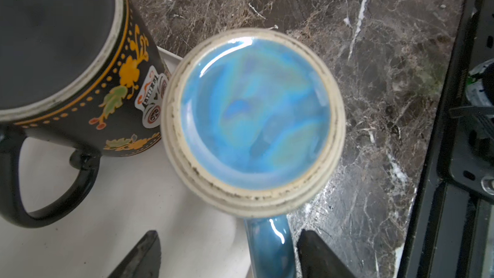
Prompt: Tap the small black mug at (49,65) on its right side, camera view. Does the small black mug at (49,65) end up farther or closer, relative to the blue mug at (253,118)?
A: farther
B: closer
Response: A

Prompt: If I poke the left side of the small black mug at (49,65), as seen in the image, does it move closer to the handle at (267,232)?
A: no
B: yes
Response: B

